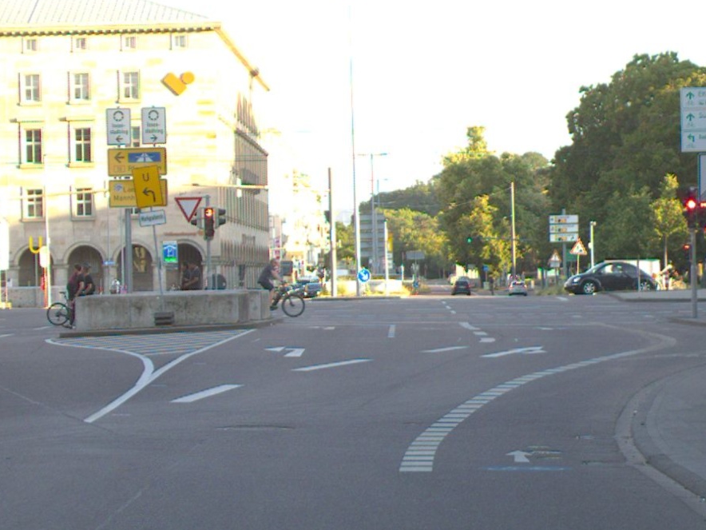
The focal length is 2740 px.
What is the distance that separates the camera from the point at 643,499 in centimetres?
1822

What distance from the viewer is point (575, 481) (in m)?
19.7

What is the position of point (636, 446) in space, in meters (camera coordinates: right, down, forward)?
(2.50, 1.58, 23.97)

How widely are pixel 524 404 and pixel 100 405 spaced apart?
4674mm

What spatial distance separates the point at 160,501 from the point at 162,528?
6.51 ft

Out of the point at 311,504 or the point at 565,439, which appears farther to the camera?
the point at 565,439

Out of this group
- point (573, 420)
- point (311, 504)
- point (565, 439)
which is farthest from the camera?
point (573, 420)

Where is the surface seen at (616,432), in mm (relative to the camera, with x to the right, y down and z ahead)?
(2540, 1599, 26342)

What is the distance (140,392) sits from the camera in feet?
107

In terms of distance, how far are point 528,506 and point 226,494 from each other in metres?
2.28

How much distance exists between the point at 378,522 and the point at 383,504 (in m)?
1.41

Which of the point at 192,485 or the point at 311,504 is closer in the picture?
the point at 311,504

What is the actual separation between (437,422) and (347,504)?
9.57 meters

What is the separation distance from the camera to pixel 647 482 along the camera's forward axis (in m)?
19.7

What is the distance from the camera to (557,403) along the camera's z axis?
30441 millimetres

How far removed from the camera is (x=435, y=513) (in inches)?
674

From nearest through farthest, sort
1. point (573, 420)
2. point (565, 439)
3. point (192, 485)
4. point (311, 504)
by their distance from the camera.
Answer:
point (311, 504) → point (192, 485) → point (565, 439) → point (573, 420)

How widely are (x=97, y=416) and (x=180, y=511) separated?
11.5 metres

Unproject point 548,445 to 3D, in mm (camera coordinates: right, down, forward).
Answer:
(1732, 1590, 24257)

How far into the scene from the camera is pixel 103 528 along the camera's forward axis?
16166 mm

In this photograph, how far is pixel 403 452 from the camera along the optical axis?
23243 mm

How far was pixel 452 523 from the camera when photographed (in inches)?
649
